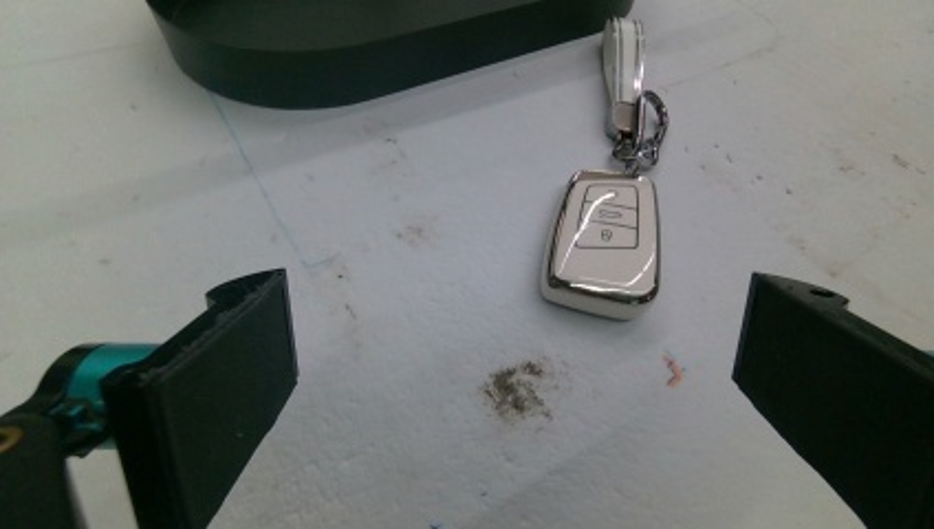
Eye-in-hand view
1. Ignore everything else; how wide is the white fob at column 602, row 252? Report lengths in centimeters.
3.9 cm
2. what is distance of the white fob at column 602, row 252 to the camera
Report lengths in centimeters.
17.6 cm
